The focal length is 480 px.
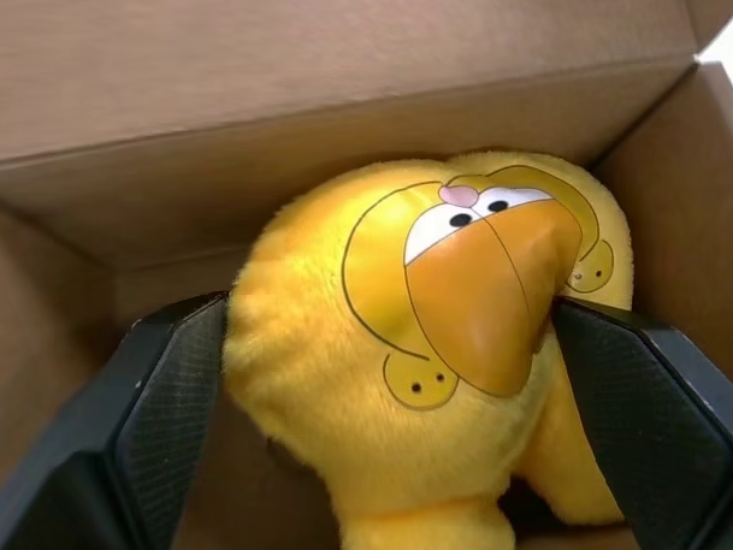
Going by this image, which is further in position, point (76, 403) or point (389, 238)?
point (389, 238)

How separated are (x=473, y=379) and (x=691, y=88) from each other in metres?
0.07

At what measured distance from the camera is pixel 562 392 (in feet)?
0.33

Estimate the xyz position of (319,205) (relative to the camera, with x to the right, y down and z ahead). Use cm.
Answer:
(-1.0, -1.4, 9.7)

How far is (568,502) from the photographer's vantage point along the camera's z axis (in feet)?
0.34

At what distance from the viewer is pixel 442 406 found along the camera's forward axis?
0.286 ft

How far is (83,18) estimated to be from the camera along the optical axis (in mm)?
87

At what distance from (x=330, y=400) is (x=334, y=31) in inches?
2.71

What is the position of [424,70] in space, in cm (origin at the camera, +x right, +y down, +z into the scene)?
(1.1, -3.9, 9.0)

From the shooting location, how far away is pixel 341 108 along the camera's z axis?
88mm

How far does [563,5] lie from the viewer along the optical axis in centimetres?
9.1

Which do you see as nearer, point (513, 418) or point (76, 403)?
point (76, 403)

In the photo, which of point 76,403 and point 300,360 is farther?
point 300,360

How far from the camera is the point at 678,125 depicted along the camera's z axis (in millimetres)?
103

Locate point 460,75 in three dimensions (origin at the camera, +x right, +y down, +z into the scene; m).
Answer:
(0.018, -0.038, 0.090)

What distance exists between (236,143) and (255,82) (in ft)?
0.04

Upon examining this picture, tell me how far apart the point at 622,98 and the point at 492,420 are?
2.93 inches

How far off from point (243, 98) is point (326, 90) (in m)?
0.01

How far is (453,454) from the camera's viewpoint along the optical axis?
0.287 feet

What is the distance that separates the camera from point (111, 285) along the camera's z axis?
0.14 meters

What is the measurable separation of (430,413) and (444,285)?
2.4cm
